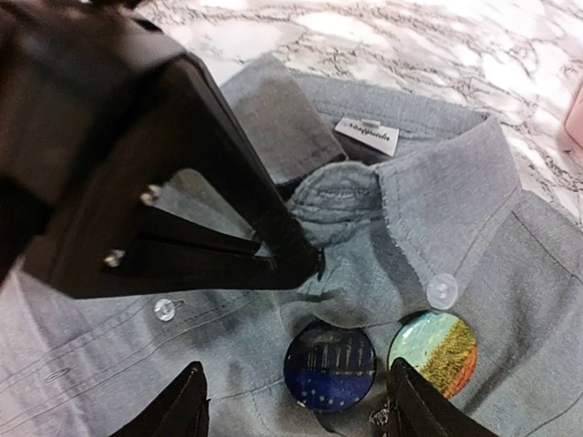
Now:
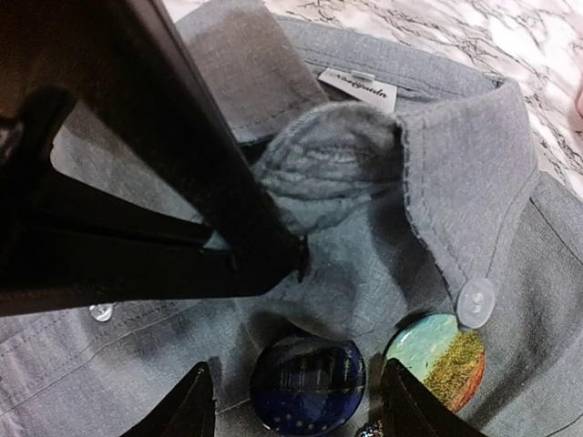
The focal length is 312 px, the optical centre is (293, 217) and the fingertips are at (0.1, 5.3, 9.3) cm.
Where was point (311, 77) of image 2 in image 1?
[328, 131]
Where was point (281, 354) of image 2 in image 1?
[309, 341]
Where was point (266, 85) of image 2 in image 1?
[294, 138]
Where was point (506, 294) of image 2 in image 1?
[494, 296]
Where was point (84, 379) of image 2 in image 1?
[144, 370]
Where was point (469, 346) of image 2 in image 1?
[462, 339]
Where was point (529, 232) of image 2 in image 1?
[515, 243]
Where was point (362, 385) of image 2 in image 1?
[373, 370]
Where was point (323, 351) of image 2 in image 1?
[341, 340]
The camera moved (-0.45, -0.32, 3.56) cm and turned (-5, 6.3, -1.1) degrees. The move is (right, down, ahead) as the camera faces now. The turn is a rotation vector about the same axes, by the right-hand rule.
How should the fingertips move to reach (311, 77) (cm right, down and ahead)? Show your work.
Same point in image 1: (328, 131)
Lens distortion: too large to triangulate
Depth by eye ≈ 9.7 cm
Right of the camera ≈ 0.6 cm
Down from the camera ≈ -4.7 cm
Offset = (right, down, depth) − fingertips = (0.6, -4.7, 9.7) − (0.1, 5.3, 9.3) = (0.5, -10.0, 0.4) cm
Would closing now pinch that exact spot? no
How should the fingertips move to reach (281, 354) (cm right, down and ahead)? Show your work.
Same point in image 1: (309, 341)
Lens distortion: small
With the camera's turn undone = (309, 341) rotated by (5, -6.3, 1.1) degrees = (273, 310)
Disparity in y = 310 − 354 = -44 px
Pixels from centre = 310 − 217 = 93 px
Depth = (focal length × move down − pixels from centre × move ahead) / disparity = (312 × (-0.32) − 93 × 3.56) / (-44) = (-99.84 − 331.08) / (-44) = -430.92 / (-44) = 9.8 cm
Right of the camera ≈ -0.4 cm
Down from the camera ≈ 4.6 cm
Offset = (right, down, depth) − fingertips = (-0.4, 4.6, 9.8) − (0.1, 5.3, 9.3) = (-0.5, -0.7, 0.5) cm
Would closing now pinch that exact spot? maybe
